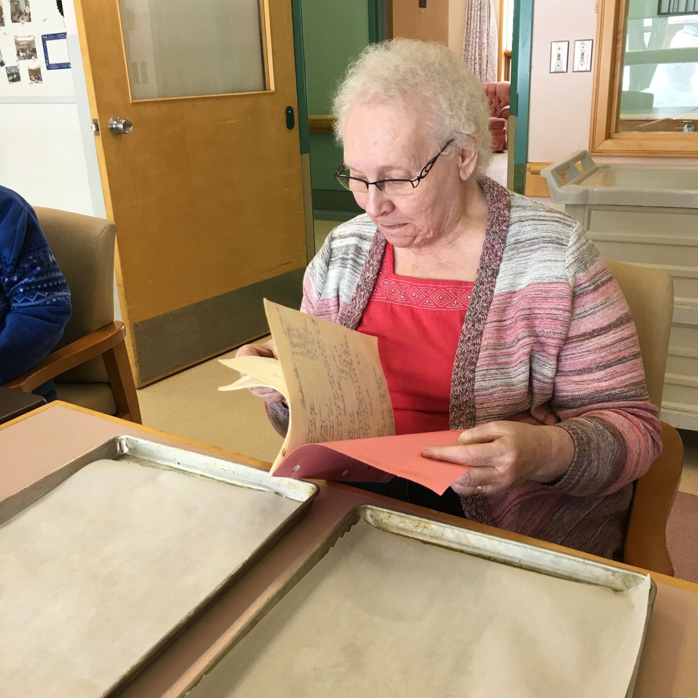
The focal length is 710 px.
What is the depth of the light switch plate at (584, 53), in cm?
280.9
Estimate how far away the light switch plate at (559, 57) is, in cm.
285.0
